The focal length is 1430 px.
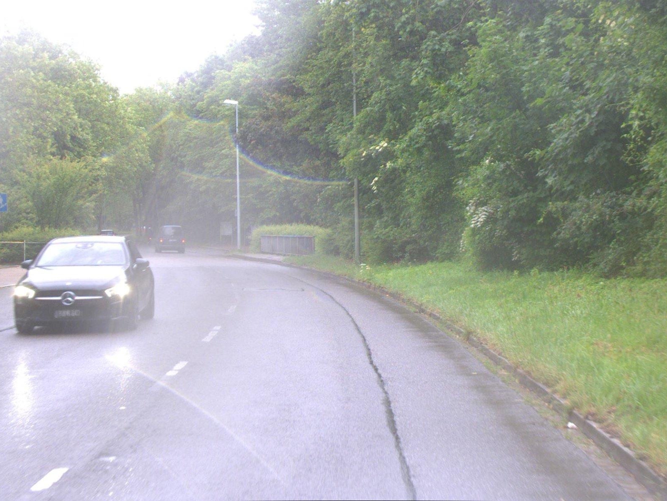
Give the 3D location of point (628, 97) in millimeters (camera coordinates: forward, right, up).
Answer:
(24942, 5163, 2655)

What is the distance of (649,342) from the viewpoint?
14.0 metres

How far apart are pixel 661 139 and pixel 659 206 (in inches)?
47.0

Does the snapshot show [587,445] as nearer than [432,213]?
Yes

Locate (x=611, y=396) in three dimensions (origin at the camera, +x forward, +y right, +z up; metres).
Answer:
(10.88, 2.12, -1.11)

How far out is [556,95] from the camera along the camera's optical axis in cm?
2847

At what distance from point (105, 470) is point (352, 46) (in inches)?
1593

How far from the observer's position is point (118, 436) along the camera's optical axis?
1020cm

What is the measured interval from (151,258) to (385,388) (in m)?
8.90

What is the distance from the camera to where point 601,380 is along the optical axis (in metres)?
11.4

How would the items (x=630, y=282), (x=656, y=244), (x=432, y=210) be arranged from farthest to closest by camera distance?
(x=432, y=210) > (x=656, y=244) > (x=630, y=282)

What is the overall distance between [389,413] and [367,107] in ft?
114

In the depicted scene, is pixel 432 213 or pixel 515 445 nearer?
pixel 515 445

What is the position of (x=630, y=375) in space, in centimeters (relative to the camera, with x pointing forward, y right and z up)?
(1157, 241, -101)

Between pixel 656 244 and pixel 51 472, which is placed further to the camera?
pixel 656 244

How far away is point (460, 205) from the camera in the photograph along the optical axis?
3968cm

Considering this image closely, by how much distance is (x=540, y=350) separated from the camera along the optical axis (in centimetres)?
1406

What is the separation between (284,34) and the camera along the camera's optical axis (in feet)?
183

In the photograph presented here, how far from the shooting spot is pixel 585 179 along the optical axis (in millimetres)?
29123

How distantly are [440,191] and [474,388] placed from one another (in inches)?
1040

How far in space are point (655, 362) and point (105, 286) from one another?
11.6 meters

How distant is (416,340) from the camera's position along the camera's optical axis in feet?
61.2

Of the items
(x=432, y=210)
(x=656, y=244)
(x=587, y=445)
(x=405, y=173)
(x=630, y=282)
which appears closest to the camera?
(x=587, y=445)
